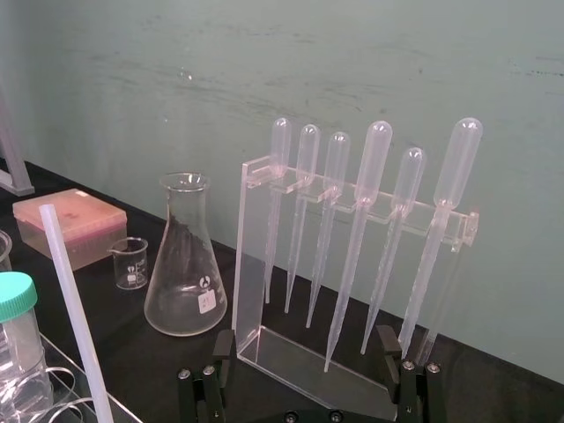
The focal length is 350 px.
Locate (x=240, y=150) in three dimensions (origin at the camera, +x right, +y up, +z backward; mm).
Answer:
(-103, 152, -788)

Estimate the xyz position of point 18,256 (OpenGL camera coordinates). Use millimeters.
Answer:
(-343, -51, -441)

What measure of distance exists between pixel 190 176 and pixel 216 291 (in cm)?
11.7

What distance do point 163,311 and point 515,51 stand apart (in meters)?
0.566

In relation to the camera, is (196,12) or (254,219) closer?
(254,219)

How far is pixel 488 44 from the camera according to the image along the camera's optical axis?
19.47 inches

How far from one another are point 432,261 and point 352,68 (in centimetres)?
48.0

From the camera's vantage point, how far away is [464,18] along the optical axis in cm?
49.9

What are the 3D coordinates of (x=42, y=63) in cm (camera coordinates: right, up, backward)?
(-76.4, 48.5, -108.1)

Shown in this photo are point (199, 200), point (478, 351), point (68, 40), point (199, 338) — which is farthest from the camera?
point (68, 40)

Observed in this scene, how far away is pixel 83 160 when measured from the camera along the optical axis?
1.140 metres

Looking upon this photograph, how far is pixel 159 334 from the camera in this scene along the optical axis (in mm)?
347

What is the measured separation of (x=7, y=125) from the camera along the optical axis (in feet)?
1.816

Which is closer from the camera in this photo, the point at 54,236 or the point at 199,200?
the point at 54,236

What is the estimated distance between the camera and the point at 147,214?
0.584 metres

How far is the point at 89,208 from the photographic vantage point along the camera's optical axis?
457mm

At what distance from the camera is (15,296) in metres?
0.194

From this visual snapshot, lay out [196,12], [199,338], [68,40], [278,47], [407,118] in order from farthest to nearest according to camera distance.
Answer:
[68,40] > [196,12] > [278,47] > [407,118] > [199,338]

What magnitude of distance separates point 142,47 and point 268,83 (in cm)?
37.8

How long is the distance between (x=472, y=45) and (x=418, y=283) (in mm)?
444

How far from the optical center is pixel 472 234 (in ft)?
0.646

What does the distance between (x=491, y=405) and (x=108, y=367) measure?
34.5 cm

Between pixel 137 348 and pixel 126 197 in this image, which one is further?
pixel 126 197
